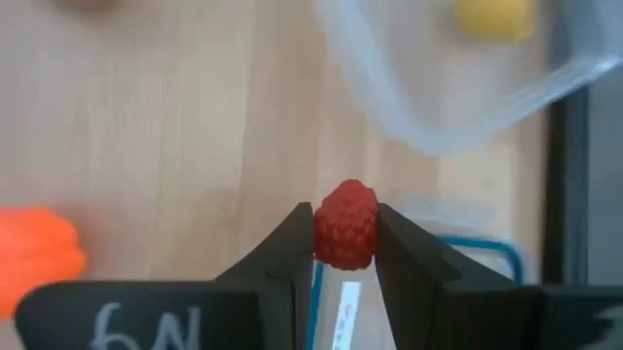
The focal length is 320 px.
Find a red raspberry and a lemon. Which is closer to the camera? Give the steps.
Red raspberry: at (345, 217), depth: about 9.8 cm
Lemon: at (500, 19), depth: about 20.7 cm
Compare the depths: 9.8 < 20.7
Closer to the camera: red raspberry
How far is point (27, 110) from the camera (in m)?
0.168
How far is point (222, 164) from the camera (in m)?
0.193
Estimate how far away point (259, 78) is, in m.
0.200
